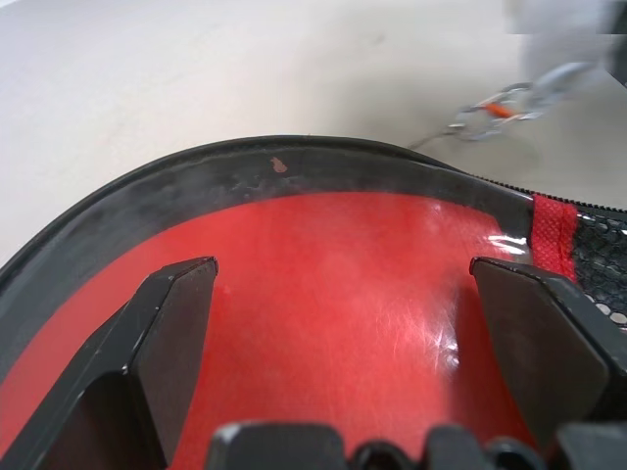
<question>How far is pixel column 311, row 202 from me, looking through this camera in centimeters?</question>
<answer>~13.5 centimetres</answer>
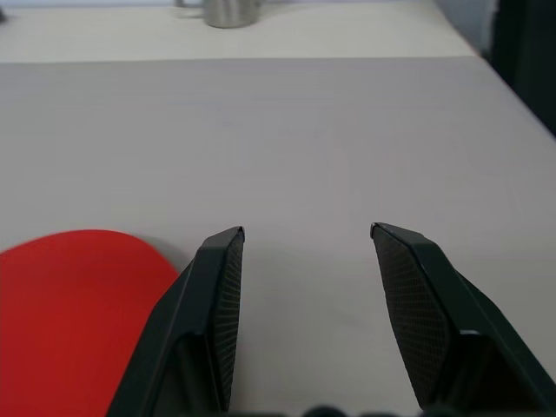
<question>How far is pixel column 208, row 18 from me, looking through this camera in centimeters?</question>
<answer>~47.5 centimetres</answer>
